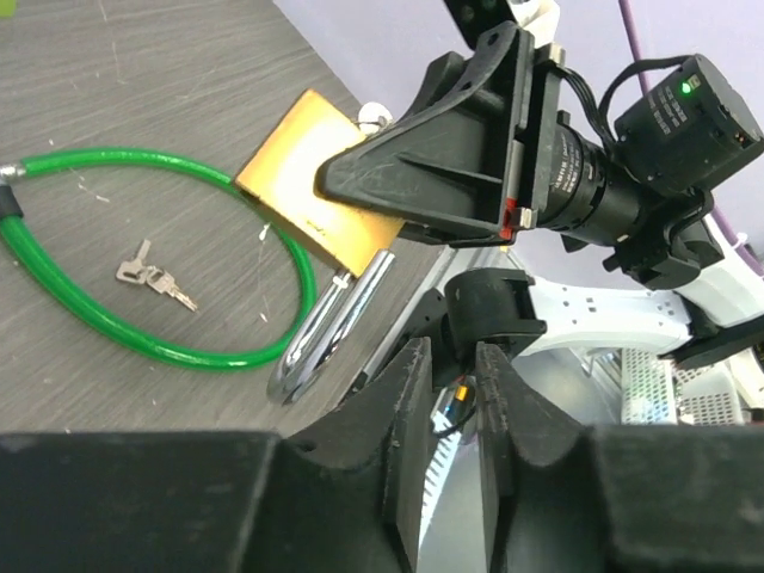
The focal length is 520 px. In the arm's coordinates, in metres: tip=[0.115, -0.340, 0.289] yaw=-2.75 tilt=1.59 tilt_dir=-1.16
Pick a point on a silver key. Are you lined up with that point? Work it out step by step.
Silver key: pixel (159, 277)
Going straight down, the gripper lands at: (129, 547)
Offset right in the image: about -0.052 m (as if seen from straight overhead; perspective puts the point's pixel right of the landing spot)
Offset up in the image: about 0.172 m
Image right, in the arm's axes = (cos(yaw), sin(yaw)) = (cos(-2.75), sin(-2.75)) = (-0.924, -0.382)
Image up, in the arm's axes = (-sin(yaw), cos(yaw)) = (0.382, -0.924)
Move = offset right * image right + offset up * image up = -0.052 * (-0.924, -0.382) + 0.172 * (0.382, -0.924) = (0.114, -0.139) m
Target = tip + move = (0.115, -0.340) + (0.114, -0.139) = (0.229, -0.479) m
Length of the move = sqrt(0.114^2 + (-0.139)^2) = 0.180 m
Lined up (within 0.02 m)? 0.180 >= 0.02, so no
